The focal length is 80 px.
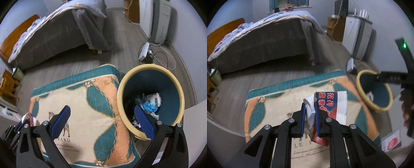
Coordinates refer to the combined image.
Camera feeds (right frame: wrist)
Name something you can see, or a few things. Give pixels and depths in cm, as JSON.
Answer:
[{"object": "patterned rug", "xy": [279, 103], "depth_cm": 29.1}, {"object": "crumpled wrapper", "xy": [328, 103], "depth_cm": 12.5}, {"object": "grey skirt", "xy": [261, 42], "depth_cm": 56.0}, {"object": "white appliance", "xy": [355, 33], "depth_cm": 69.6}]

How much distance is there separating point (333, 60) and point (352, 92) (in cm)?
67.9

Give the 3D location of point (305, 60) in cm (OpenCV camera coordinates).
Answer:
(-6.0, -28.3, 87.6)

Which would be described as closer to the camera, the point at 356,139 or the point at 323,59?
the point at 356,139

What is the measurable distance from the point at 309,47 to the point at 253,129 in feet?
2.07

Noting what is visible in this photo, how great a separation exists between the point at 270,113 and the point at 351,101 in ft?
1.05

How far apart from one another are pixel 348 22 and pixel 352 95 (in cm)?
109.1

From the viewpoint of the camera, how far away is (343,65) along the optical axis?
838 millimetres

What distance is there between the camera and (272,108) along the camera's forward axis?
0.28m

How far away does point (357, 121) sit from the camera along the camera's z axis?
0.760 ft

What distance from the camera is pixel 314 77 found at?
0.36m

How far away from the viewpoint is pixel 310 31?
1.699ft

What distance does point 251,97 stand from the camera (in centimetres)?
29.5

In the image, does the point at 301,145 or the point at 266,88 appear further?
the point at 266,88

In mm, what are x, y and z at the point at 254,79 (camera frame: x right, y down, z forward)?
(-595, -65, 696)

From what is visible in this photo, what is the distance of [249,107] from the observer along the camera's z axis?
264 mm

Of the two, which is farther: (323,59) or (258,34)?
(323,59)

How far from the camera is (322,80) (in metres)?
0.35
